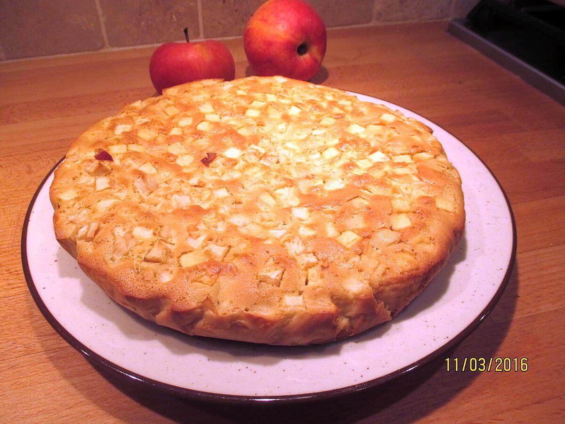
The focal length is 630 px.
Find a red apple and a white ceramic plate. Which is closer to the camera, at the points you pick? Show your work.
Red apple: pixel (189, 63), depth: about 54.1 cm
White ceramic plate: pixel (283, 364), depth: about 32.3 cm
Depths: 32.3 < 54.1
Closer: white ceramic plate
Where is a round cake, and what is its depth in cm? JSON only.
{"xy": [259, 209], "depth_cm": 36.7}
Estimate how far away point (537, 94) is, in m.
0.628
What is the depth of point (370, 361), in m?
0.324
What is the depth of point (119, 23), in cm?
66.6
